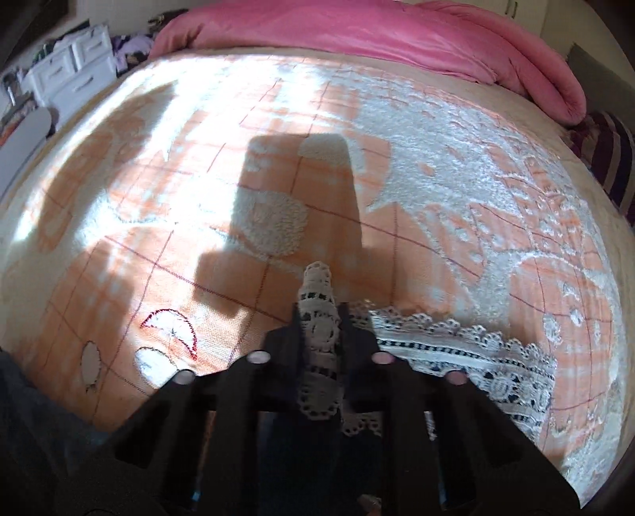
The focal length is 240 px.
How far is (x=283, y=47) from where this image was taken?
429mm

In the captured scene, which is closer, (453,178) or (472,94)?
(453,178)

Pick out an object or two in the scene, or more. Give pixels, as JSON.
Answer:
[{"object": "lace hem", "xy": [318, 337]}]

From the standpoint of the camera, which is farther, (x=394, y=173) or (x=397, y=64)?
(x=397, y=64)

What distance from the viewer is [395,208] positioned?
0.168 metres

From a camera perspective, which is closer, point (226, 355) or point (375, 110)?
point (226, 355)

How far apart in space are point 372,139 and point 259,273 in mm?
164

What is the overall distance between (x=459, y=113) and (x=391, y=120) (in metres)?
0.154

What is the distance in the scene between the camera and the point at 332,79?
29.2cm

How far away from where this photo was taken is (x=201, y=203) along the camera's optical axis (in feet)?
0.538

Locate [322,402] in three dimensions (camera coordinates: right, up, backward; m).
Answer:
(0.002, -0.059, -0.082)

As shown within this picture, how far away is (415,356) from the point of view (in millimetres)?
117

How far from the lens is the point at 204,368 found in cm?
11.1

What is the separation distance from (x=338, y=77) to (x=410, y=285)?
32.9 centimetres

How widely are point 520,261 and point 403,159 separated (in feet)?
0.452

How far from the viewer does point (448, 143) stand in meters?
0.224

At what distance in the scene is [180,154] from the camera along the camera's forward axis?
7.63 inches

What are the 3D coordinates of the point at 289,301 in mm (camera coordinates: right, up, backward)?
(-16, -27, -132)
